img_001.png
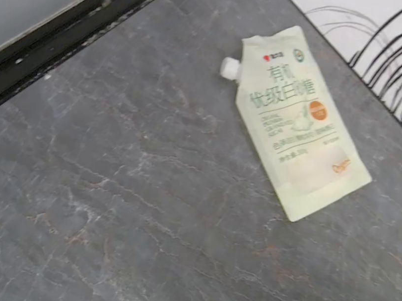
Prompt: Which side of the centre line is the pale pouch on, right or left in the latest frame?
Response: Right.

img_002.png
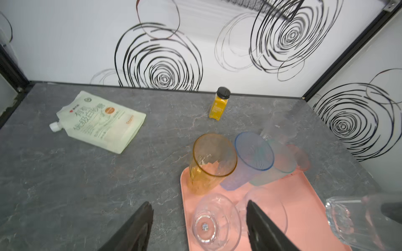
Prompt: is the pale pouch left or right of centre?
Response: Left.

